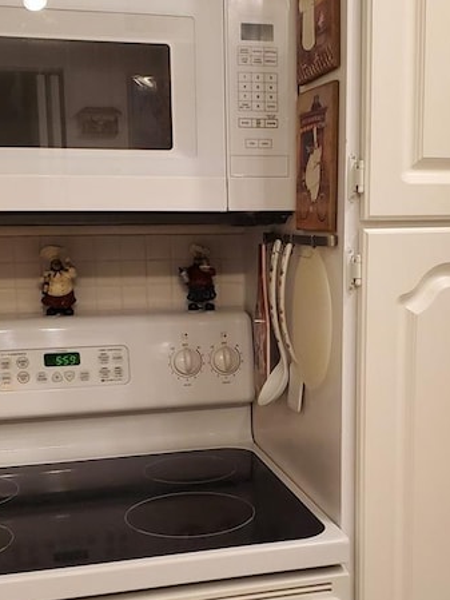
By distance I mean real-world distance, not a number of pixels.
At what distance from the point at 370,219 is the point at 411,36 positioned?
25 centimetres

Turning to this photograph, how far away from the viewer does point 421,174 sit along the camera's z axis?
116 centimetres

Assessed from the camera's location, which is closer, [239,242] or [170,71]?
[170,71]

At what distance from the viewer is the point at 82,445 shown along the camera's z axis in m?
1.57

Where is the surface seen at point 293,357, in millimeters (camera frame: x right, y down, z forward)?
(116, 99, 1384)

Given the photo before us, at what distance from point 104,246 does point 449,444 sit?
79 cm

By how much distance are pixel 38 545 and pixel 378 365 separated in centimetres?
56

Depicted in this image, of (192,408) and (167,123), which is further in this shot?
(192,408)

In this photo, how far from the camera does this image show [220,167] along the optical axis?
1337 millimetres

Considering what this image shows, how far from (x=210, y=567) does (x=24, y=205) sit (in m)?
0.61

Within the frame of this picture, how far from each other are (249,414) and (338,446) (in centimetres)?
46

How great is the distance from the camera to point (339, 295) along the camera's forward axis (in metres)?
1.19

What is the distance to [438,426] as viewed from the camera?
1.19 meters

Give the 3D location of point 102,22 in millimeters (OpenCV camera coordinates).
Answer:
(-186, -420, 1294)

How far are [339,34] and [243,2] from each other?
22cm

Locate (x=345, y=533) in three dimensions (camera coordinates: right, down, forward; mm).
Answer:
(179, 349, 1185)

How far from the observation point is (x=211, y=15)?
4.33 feet

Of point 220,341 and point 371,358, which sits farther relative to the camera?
point 220,341

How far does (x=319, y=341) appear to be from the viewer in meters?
1.25

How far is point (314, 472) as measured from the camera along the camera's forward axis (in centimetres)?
132

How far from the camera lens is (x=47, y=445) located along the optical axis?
1.56m
